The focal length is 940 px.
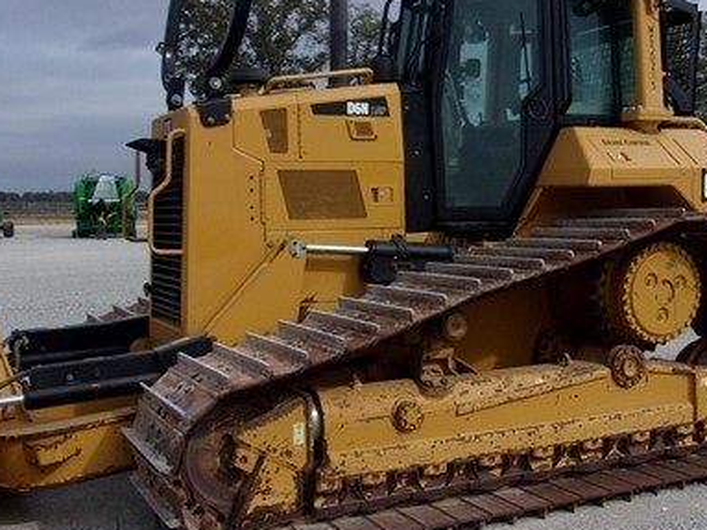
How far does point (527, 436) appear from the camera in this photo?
17.0 ft

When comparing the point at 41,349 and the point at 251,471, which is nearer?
the point at 251,471

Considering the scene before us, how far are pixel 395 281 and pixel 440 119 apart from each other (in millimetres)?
1070

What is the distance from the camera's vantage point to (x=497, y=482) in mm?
5122

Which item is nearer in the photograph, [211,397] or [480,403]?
[211,397]

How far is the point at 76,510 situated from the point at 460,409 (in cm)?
220

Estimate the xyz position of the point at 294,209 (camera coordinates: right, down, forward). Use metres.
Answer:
(-0.34, -0.32, 5.41)

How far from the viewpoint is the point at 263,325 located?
533 centimetres

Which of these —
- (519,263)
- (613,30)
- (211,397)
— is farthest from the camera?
(613,30)

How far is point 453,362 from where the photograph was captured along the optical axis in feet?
17.5

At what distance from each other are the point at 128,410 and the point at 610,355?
9.21ft

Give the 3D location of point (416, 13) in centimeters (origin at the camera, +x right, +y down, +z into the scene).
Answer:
(39, -157, 595)

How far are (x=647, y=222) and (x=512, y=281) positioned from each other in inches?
38.6

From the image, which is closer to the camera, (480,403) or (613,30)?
(480,403)

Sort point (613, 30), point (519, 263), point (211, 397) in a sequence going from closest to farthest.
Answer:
point (211, 397)
point (519, 263)
point (613, 30)

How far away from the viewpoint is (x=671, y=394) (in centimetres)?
578

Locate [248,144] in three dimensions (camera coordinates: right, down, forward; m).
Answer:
(-0.59, -0.67, 5.28)

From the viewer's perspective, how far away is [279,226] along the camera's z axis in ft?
17.6

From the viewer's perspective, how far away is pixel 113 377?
16.1 feet

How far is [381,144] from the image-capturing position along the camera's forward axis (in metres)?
5.57

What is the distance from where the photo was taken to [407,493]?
4.87 m

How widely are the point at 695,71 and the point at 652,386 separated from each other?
231 centimetres

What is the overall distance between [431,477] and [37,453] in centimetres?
200
